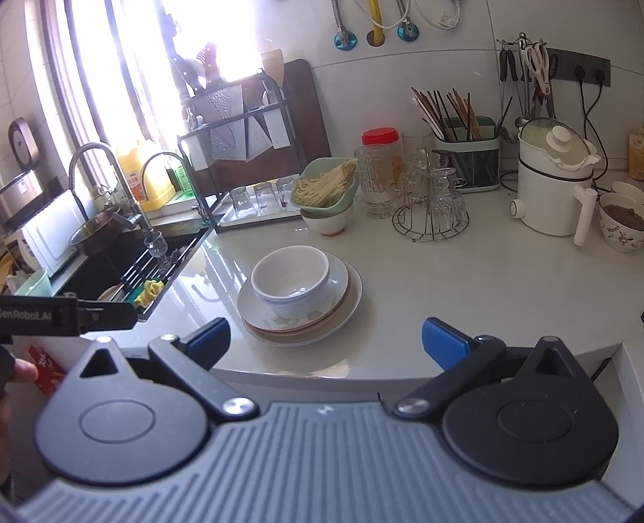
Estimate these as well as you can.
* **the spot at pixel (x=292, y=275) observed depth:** 49 centimetres.
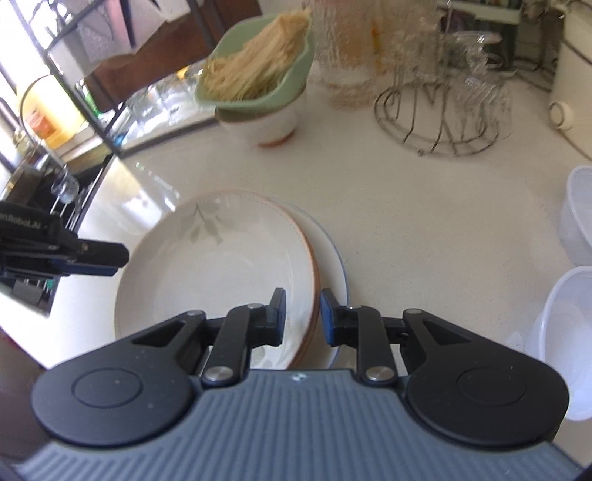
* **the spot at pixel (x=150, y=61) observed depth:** 37 centimetres.
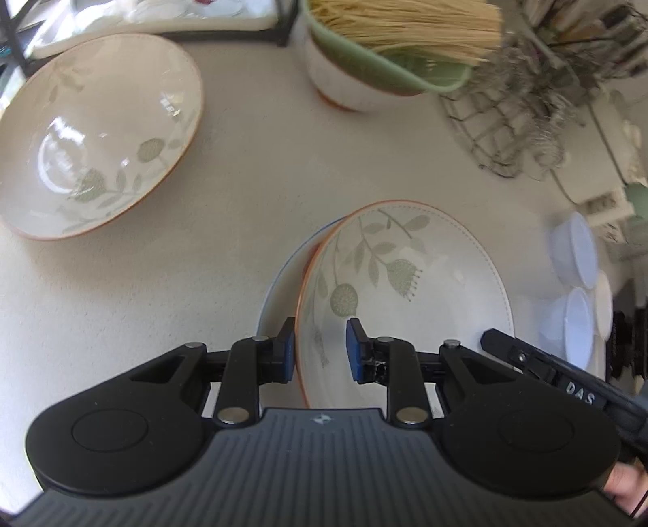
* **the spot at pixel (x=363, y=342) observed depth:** 11 centimetres.
